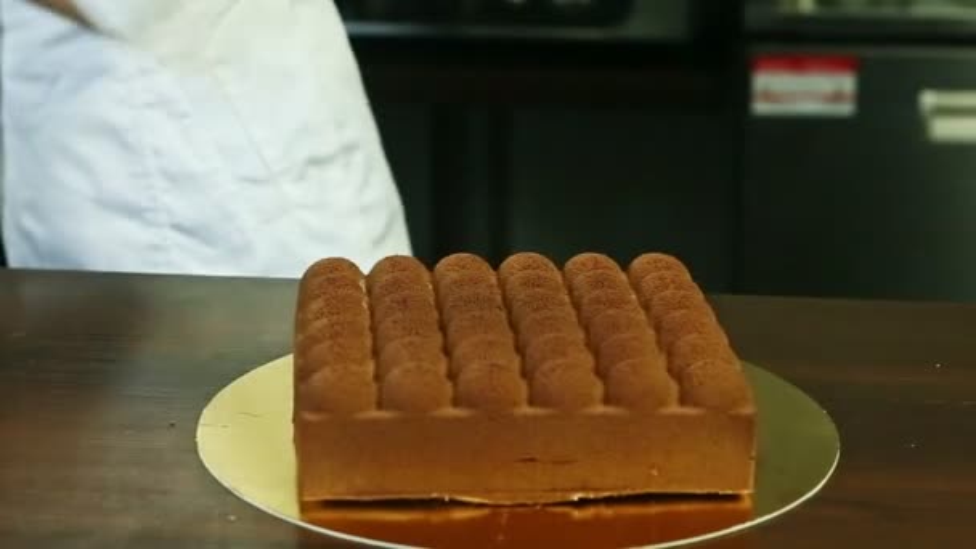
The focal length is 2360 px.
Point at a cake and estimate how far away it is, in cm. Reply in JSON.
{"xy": [516, 381], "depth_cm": 96.7}
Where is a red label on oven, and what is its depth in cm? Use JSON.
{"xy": [805, 85], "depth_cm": 189.3}
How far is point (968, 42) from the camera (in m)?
1.894
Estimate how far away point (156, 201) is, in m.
1.276
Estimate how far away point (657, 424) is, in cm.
96.6
